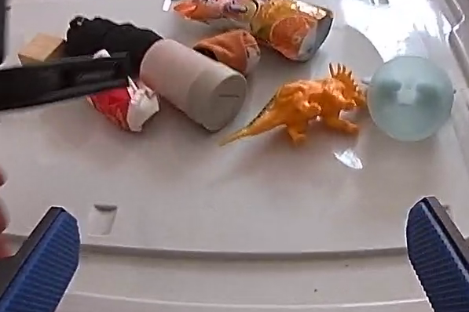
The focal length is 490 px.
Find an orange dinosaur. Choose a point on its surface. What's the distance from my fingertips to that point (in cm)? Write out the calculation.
Where the fingertips would meet: pixel (247, 219), depth ≈ 12.9 cm
Orange dinosaur: pixel (302, 102), depth ≈ 34.0 cm
Ahead = object depth - fingertip depth = 34.0 - 12.9 = 21.1 cm
Right of the fingertips ≈ 4.0 cm
Down from the fingertips ≈ -2.5 cm
Straight-line distance = √(ahead² + right² + down²) = √(21.1² + 4.0² + (-2.5)²) = 21.6 cm
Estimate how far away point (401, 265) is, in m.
0.27
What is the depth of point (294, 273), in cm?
27.1
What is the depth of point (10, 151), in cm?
36.5
